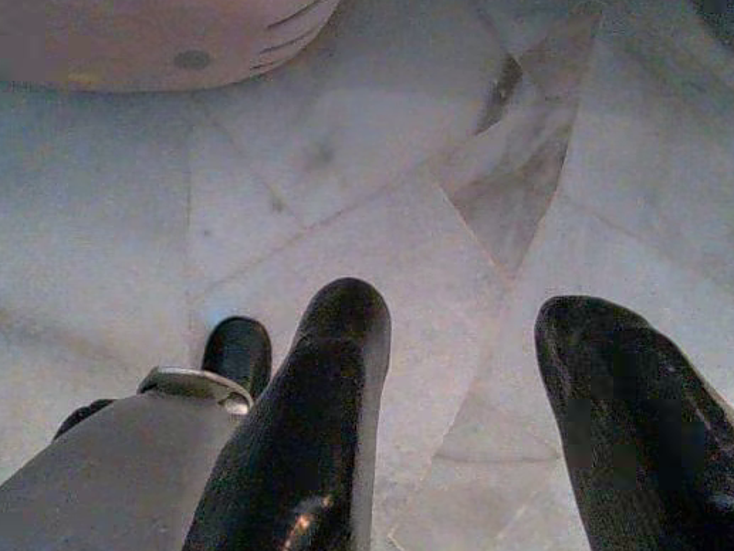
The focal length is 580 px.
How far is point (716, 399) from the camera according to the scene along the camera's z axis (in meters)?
0.064

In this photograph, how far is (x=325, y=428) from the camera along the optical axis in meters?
0.061

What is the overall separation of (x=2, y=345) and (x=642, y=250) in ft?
2.357

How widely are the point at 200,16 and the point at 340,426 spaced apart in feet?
1.417

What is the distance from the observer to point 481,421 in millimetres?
645

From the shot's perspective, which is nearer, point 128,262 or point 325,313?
point 325,313

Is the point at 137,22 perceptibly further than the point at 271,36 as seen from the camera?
No

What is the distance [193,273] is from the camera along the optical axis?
62.0 cm

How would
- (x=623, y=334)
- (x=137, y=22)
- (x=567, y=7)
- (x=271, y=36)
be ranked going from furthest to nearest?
(x=567, y=7)
(x=271, y=36)
(x=137, y=22)
(x=623, y=334)

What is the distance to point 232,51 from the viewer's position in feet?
1.616

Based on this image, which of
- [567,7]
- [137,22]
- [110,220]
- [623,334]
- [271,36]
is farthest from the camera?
[567,7]

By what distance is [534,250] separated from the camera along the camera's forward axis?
0.667m

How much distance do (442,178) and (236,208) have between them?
232 millimetres

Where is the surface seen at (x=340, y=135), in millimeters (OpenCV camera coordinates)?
(-29, -156, 644)

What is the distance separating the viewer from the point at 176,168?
0.621m

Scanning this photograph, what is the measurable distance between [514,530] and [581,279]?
0.299m

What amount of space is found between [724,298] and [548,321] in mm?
731

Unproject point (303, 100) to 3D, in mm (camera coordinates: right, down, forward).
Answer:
(-70, -194, 641)

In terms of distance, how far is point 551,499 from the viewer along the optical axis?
25.60 inches

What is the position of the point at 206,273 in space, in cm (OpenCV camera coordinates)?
(-17.1, -0.2, 62.2)

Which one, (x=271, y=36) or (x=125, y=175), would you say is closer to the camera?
(x=271, y=36)

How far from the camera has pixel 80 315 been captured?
1.982 ft

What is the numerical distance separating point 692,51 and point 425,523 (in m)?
0.660
